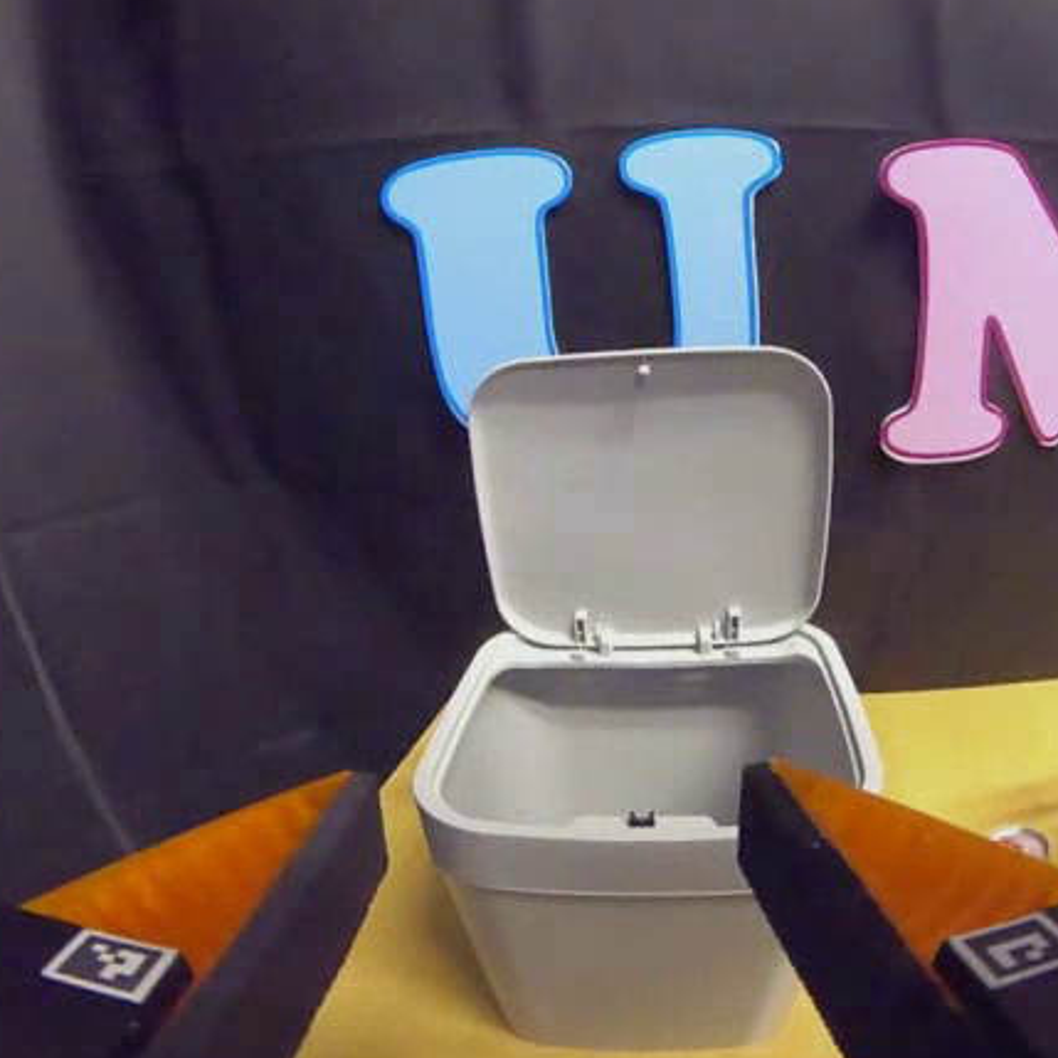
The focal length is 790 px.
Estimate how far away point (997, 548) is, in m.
0.661
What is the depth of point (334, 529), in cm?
79.9
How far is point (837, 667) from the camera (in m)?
0.418
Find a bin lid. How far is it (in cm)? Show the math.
Location: (647, 452)
Endpoints: (479, 508), (828, 488)
Size in pixels = sqrt((828 - 479)**2 + (508 - 488)**2) = 350 px
Actual size ~ 20.1 cm
Depth = focal length * actual size / size in pixels = 790 * 20.1 / 350 = 45.4 cm
